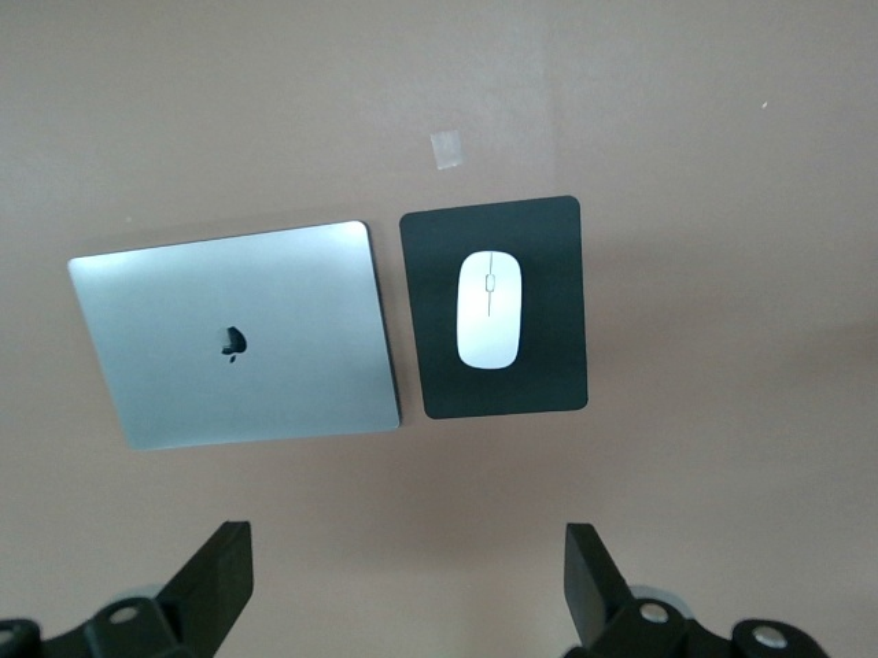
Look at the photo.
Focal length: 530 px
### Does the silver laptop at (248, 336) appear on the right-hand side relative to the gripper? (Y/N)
N

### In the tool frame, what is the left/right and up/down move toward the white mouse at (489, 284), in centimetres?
right: 5.1 / up: 8.0

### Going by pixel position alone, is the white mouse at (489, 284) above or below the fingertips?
above

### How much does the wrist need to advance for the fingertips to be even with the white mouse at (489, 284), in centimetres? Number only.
33.1

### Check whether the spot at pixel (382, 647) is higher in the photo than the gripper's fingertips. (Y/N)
N

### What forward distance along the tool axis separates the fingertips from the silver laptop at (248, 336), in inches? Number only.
14.2

